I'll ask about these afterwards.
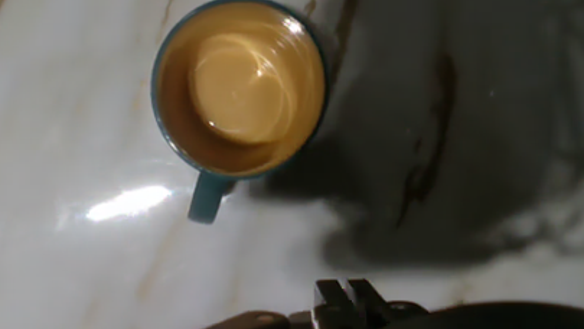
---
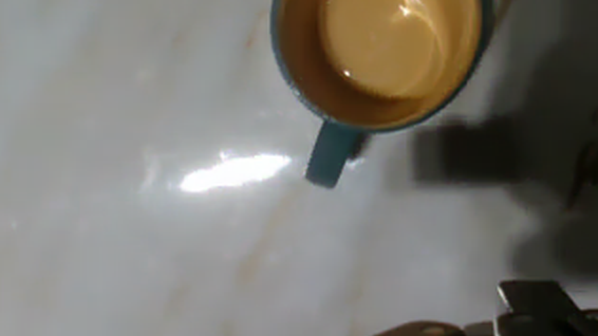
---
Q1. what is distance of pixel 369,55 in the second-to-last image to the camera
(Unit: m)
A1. approx. 0.404 m

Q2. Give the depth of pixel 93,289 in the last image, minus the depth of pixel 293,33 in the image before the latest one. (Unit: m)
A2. 0.120 m

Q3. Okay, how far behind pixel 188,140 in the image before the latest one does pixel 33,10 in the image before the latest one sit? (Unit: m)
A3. approx. 0.056 m

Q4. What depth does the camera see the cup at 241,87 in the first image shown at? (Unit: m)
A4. approx. 0.392 m

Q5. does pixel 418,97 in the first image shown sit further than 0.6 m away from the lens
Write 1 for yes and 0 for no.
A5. 0

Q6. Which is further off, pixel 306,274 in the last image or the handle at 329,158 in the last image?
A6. pixel 306,274 in the last image

